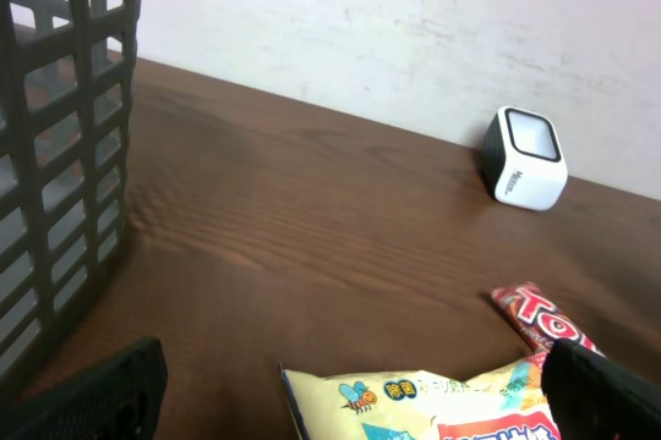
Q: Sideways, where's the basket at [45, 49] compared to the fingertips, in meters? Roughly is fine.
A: Should be 0.10 m to the left.
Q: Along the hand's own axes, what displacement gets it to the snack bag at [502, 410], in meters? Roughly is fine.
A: It's 0.09 m to the right, 0.12 m down and 0.08 m forward.
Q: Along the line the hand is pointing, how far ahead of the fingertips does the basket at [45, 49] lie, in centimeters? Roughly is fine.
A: 7 cm or so.
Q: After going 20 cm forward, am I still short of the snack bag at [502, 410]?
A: no
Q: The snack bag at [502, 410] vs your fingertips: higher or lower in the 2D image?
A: The snack bag at [502, 410] is lower in the 2D image.
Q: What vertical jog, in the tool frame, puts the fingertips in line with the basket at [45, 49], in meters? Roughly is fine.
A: In the gripper frame, the vertical correction needed to align with the basket at [45, 49] is 0.07 m up.
